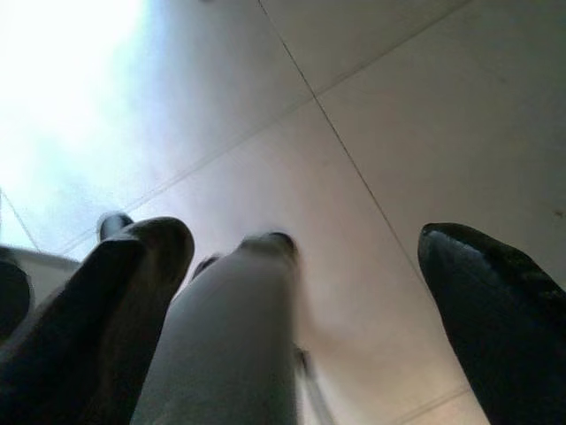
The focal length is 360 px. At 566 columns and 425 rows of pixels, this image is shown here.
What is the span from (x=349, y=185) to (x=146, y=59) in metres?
0.401

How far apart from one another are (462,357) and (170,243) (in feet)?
0.244

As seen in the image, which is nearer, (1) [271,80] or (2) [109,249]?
(2) [109,249]

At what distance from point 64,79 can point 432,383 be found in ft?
2.707

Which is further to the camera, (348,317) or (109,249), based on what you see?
(348,317)

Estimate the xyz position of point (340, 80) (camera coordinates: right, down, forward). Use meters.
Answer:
(0.094, -0.211, 0.589)

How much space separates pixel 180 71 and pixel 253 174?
21.1cm

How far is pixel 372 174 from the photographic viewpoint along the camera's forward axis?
1.961 ft

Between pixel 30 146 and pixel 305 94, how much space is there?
0.484 metres

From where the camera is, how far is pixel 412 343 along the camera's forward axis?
2.029 ft

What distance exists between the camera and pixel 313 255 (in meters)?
0.610

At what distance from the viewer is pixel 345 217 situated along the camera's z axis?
1.981 ft

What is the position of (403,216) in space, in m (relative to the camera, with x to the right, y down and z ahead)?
(0.203, 0.013, 0.601)

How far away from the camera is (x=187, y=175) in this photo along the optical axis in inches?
23.91

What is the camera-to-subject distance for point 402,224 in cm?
60.2

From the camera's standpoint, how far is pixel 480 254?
73 millimetres

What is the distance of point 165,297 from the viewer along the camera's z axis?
0.288 ft

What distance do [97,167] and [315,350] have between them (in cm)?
49.0

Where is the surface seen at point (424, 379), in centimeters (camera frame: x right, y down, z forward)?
(24.7, 29.9, 62.4)

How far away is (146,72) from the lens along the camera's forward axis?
23.64 inches
